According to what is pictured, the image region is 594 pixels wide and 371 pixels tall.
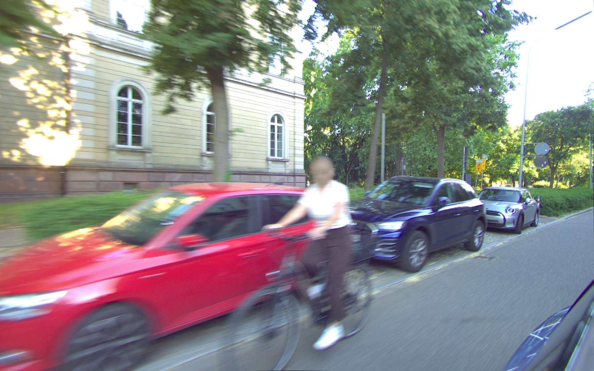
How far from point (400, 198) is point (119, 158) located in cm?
1536

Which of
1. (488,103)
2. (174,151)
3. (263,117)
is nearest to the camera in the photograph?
(488,103)

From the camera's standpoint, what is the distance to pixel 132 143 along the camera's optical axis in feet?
59.1

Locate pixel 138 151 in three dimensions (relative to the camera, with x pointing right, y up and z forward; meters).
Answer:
(-8.55, 1.62, 17.04)

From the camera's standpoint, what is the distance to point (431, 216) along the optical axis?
18.3 feet

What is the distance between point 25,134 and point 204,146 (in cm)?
1007

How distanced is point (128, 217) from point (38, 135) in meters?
15.6

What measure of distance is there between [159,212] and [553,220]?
52.5ft

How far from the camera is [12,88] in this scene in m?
14.1

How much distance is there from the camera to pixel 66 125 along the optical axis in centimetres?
1538

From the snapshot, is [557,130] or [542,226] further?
[557,130]

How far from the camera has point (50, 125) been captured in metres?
15.0

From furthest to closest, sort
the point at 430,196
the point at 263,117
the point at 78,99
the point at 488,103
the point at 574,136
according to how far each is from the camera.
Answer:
the point at 574,136, the point at 263,117, the point at 78,99, the point at 488,103, the point at 430,196

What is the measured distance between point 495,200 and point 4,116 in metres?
20.5

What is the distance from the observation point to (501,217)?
9.66 metres

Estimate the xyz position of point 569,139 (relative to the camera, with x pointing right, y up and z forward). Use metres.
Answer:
(23.23, 3.44, 25.81)

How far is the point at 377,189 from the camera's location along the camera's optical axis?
23.5ft

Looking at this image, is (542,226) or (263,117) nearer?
(542,226)

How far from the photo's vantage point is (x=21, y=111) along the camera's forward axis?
14279 mm

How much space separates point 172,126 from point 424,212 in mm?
16358

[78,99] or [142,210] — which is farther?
[78,99]

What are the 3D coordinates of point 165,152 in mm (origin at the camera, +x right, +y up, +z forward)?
(-7492, 1687, 18030)

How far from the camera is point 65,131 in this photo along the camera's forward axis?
1536 centimetres
